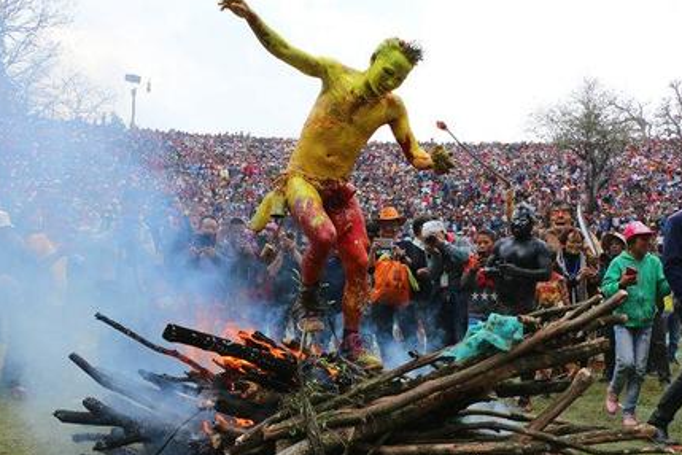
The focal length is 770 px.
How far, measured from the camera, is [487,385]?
13.2ft

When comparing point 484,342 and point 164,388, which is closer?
point 484,342

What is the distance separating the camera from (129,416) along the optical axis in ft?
15.2

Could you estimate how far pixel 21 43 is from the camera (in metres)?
21.1

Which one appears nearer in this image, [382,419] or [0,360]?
[382,419]

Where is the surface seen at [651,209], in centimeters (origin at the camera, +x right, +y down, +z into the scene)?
(1028, -61, 2559)

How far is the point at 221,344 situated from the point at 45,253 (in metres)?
5.02

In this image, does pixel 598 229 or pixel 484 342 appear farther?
pixel 598 229

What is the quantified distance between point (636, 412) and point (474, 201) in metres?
21.1

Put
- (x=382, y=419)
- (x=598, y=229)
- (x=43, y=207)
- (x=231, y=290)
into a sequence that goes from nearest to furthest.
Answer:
(x=382, y=419), (x=231, y=290), (x=43, y=207), (x=598, y=229)

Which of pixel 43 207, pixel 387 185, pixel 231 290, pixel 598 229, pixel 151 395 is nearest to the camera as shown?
pixel 151 395

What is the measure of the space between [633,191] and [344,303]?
1045 inches

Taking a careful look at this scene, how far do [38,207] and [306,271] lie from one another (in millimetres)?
6658

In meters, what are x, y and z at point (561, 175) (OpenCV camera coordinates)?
(9.15, -2.14, 31.95)

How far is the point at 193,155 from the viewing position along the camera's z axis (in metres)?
31.4

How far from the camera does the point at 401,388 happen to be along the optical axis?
4173 mm

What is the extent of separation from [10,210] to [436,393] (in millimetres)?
10257

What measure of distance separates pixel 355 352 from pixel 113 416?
5.44 ft

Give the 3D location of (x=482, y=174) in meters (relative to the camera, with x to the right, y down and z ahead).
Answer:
(5.55, -2.09, 30.26)

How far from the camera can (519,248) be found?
754cm

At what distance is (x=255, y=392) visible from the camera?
4.43 m

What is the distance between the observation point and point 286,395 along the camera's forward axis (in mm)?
4226

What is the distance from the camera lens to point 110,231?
8.91 meters
